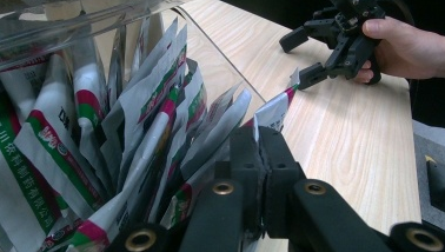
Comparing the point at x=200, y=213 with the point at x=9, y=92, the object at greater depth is the point at x=9, y=92.
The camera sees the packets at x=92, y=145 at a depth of 9.2 centimeters.
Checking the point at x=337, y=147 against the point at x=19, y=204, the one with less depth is the point at x=19, y=204.
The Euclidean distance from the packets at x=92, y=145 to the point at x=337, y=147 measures 24.0 centimeters.
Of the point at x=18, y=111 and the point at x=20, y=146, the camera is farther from the point at x=18, y=111.
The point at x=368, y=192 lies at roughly 22.9 centimeters from the camera.
